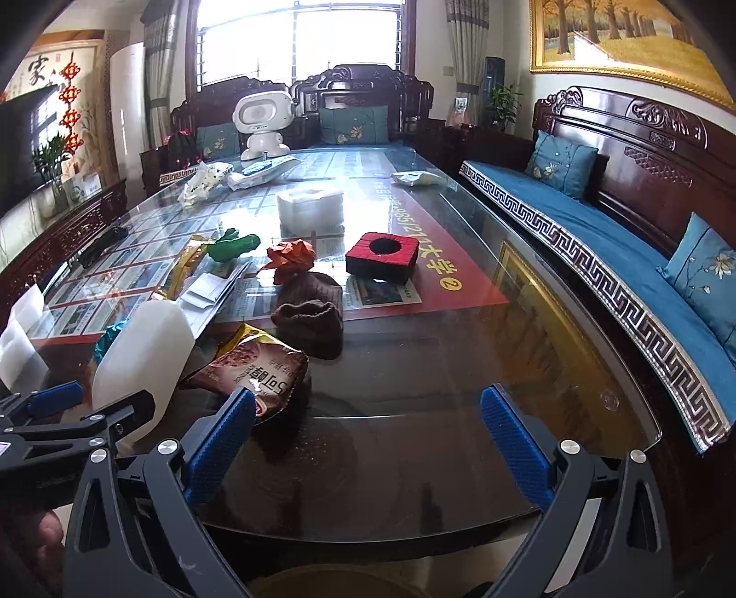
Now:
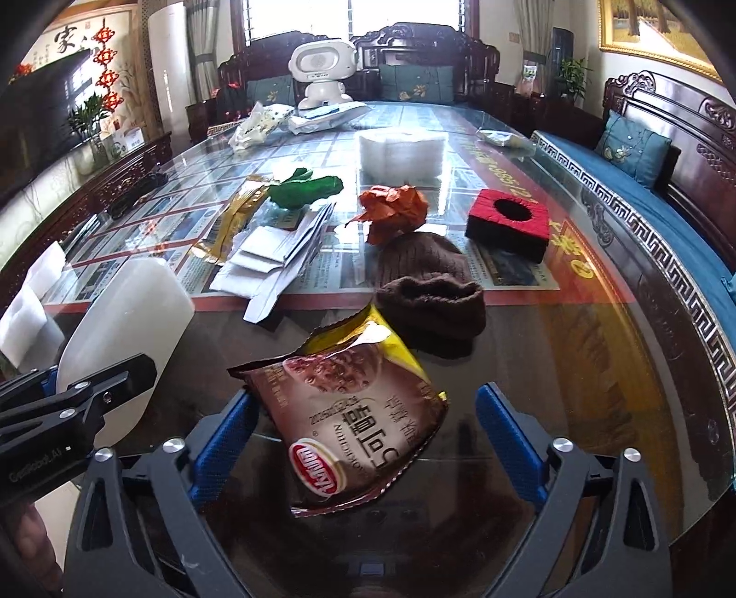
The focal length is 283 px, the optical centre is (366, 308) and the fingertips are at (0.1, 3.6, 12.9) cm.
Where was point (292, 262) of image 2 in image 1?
[219, 301]
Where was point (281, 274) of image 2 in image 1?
[212, 310]
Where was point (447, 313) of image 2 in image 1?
[312, 325]
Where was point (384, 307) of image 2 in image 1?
[276, 325]
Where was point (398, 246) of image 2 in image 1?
[291, 285]
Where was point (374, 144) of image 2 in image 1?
[286, 203]
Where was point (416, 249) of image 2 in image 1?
[302, 285]
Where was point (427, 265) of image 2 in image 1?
[307, 295]
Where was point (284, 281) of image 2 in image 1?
[211, 314]
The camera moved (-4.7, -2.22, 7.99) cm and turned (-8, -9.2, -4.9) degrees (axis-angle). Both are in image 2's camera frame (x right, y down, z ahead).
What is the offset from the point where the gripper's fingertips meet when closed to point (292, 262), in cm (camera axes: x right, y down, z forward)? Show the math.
Match in image 1: (219, 301)
Lens distortion: too large to triangulate
Depth by eye ≈ 18.4 cm
Right of the camera = (x - centre x) * depth / focal length = (292 - 366) * 18.4 / 283 = -4.8 cm
Down from the camera = (y - centre y) * depth / focal length = (262 - 308) * 18.4 / 283 = -3.0 cm
From the fingertips = (right, down, depth) - fingertips = (-4.8, -3.0, 18.4) - (0.1, 3.6, 12.9) = (-4.9, -6.6, 5.5) cm
Would closing now pinch that exact spot? no
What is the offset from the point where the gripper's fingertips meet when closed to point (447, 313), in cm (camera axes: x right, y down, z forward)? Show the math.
Match in image 1: (312, 325)
Lens distortion: small
With the camera's turn undone = (312, 325) rotated by (8, 9.2, 4.9) degrees = (358, 283)
Parallax in x = 358 - 447 = -89 px
Pixels from centre = 358 - 366 = -8 px
Depth = (focal length * move right - pixels from centre * move ahead) / parallax = (283 * (-4.7) - (-8) * 7.99) / (-89) = (-1330.1 - (-63.92)) / (-89) = -1266.18 / (-89) = 14.2 cm
Right of the camera = (x - centre x) * depth / focal length = (447 - 366) * 14.2 / 283 = 4.1 cm
Down from the camera = (y - centre y) * depth / focal length = (313 - 308) * 14.2 / 283 = 0.3 cm
From the fingertips = (right, down, depth) - fingertips = (4.1, 0.3, 14.2) - (0.1, 3.6, 12.9) = (4.0, -3.3, 1.3) cm
Would closing now pinch that exact spot? no
